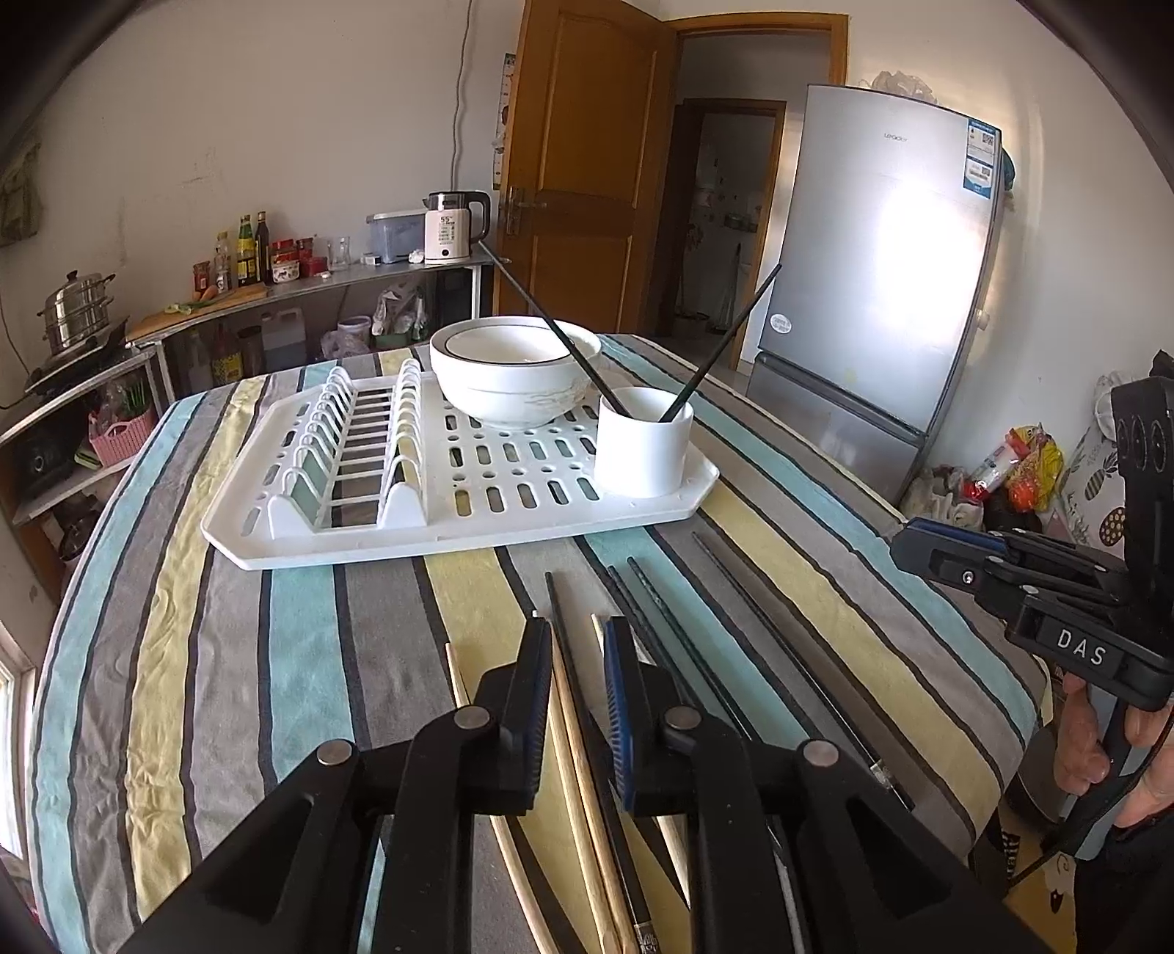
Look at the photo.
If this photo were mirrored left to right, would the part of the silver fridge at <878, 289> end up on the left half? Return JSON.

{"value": "yes"}

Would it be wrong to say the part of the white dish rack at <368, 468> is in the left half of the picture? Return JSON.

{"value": "no"}

